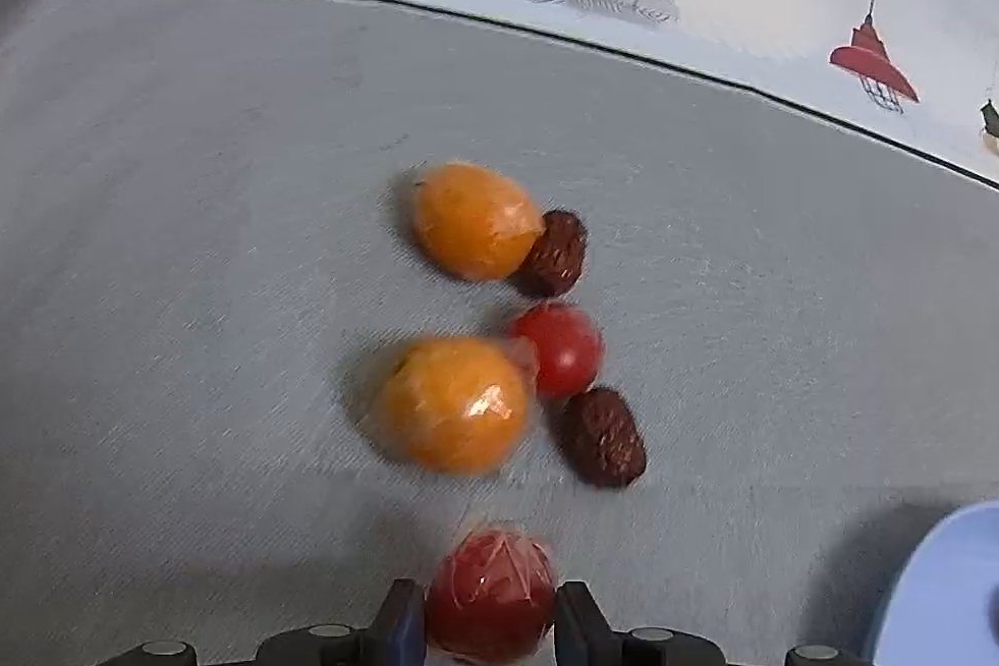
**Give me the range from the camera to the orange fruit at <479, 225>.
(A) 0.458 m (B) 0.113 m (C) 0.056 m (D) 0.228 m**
D

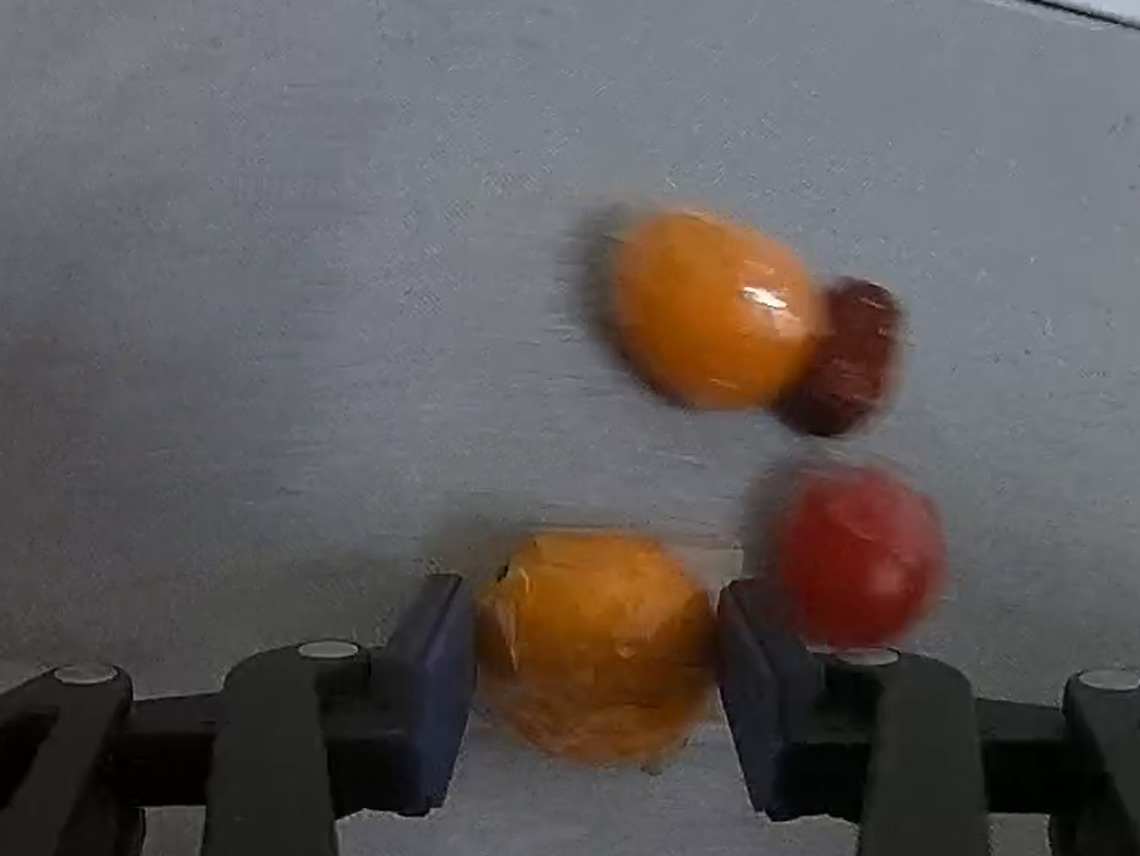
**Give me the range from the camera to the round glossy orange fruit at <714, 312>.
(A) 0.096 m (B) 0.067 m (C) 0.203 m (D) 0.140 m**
C

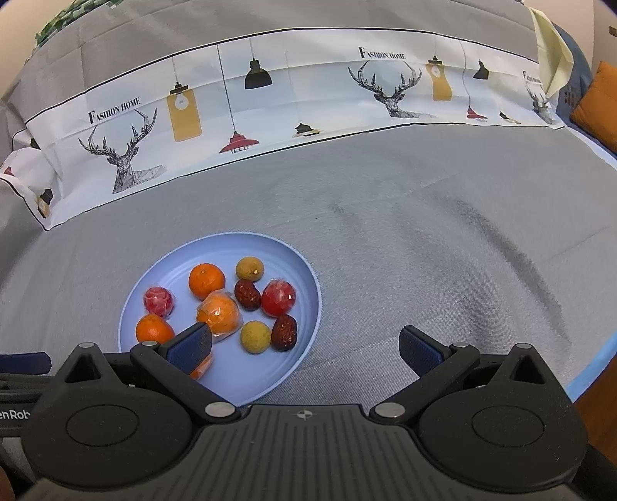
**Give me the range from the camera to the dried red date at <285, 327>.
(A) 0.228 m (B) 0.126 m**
A

